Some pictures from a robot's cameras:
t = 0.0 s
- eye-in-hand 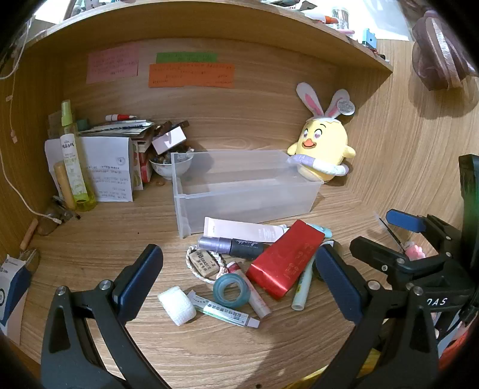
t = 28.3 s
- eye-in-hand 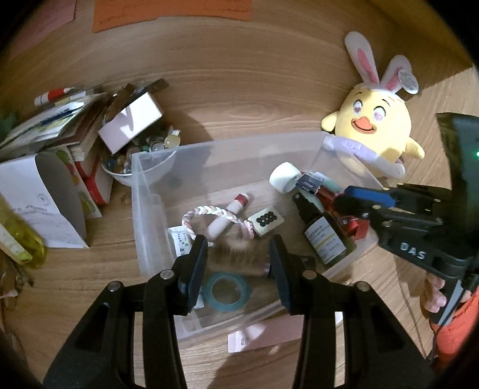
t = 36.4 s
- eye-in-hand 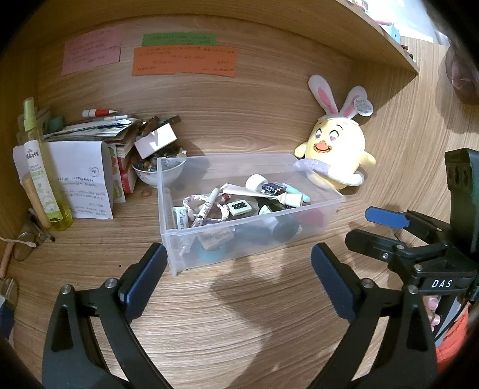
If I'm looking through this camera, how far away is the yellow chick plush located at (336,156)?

33.7 centimetres

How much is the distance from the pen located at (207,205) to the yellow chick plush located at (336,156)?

27.6 centimetres

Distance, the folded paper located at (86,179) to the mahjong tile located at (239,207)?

24.0 centimetres

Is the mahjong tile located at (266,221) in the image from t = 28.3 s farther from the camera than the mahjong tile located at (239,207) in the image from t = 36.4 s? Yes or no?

no

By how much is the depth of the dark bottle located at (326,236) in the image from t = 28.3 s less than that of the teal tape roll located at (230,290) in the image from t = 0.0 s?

3.8 centimetres

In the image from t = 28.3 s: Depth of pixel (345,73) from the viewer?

25.6 centimetres

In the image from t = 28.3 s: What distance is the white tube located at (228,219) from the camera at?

18.6 centimetres

